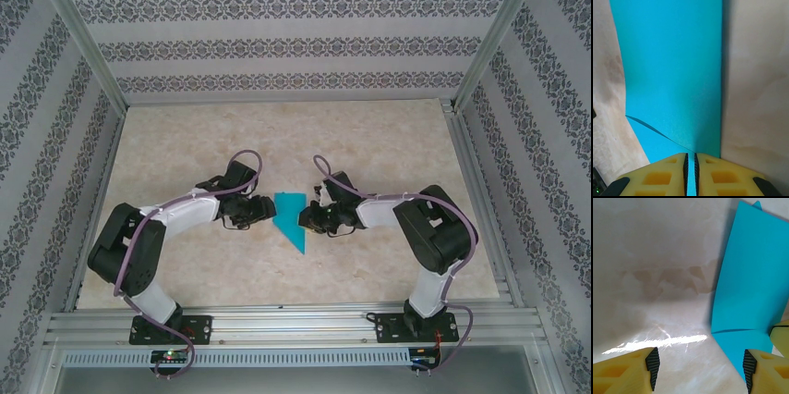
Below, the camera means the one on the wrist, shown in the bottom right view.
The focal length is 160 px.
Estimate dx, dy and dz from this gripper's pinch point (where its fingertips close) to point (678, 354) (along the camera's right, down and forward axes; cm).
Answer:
(-1.6, 1.1, 3.4)

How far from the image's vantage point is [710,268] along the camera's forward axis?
119mm

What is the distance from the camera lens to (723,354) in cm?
14.8

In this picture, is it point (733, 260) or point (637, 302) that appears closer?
point (637, 302)

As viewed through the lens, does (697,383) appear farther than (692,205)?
Yes

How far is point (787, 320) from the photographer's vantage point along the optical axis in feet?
0.572

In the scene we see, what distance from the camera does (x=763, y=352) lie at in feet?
0.267

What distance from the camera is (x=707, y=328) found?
0.434ft

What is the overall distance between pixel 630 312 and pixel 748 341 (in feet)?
0.374

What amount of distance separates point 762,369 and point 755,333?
0.321ft

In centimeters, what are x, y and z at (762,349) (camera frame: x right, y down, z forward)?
(7.7, 5.8, 16.8)

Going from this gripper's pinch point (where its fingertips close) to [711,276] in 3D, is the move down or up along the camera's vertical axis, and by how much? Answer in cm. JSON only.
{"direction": "up", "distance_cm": 4.9}

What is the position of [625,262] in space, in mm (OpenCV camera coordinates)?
(-38, -19, 96)

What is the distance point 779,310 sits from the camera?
0.539ft

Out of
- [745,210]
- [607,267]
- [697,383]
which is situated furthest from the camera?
[697,383]

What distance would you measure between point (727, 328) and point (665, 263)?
0.078m

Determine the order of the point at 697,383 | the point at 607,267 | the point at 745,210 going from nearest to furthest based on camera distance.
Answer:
the point at 607,267
the point at 745,210
the point at 697,383

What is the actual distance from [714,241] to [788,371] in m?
0.090

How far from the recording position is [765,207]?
12.6 cm

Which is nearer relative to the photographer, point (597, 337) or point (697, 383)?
point (597, 337)

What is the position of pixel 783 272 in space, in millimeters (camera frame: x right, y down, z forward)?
(90, -23, 152)

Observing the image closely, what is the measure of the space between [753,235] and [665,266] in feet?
0.250

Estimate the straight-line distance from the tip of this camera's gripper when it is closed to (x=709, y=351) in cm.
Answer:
4.9

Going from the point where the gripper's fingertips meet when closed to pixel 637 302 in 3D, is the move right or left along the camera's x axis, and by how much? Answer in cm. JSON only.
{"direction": "left", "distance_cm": 4.0}

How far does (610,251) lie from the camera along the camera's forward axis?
0.301ft

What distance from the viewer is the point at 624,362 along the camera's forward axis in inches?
2.87

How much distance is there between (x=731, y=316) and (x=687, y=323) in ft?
0.136
